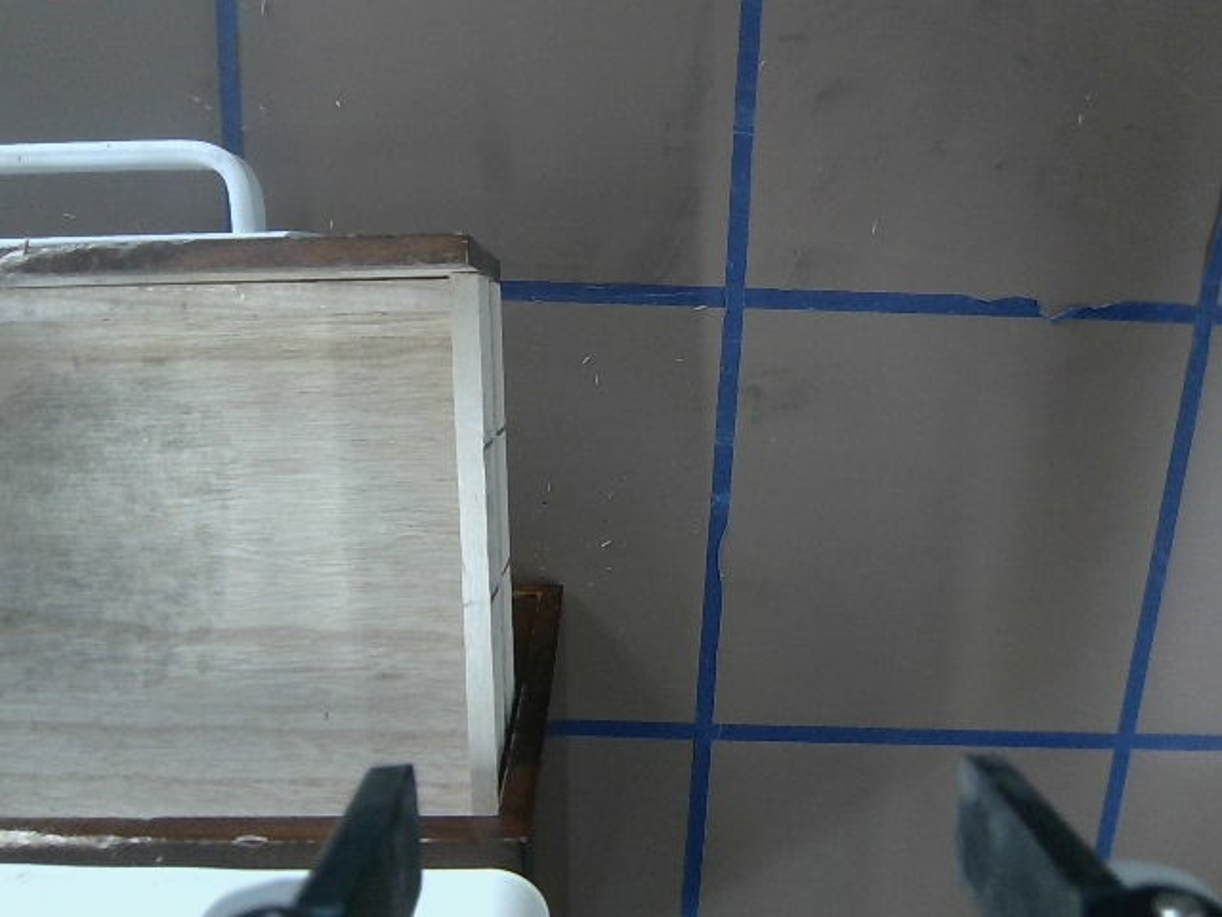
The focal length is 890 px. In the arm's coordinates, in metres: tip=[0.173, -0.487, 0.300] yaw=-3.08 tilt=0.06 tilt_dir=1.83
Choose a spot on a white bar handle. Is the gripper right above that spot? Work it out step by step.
White bar handle: at (107, 153)
Going straight down, the gripper lands at: (635, 474)
Error right in the image ≈ -0.174 m
Error up in the image ≈ 0.139 m
Image right, in the arm's axes = (cos(yaw), sin(yaw)) = (cos(-3.08), sin(-3.08)) = (-0.998, -0.062)
Image up, in the arm's axes = (-sin(yaw), cos(yaw)) = (0.062, -0.998)
Move = error right · image right + error up · image up = -0.174 · (-0.998, -0.062) + 0.139 · (0.062, -0.998) = (0.182, -0.128) m
Target = tip + move = (0.173, -0.487) + (0.182, -0.128) = (0.355, -0.615) m
Distance to move = √(0.182² + (-0.128)²) = 0.223 m
Lined up (within 0.02 m)? 0.223 ≥ 0.02, so no
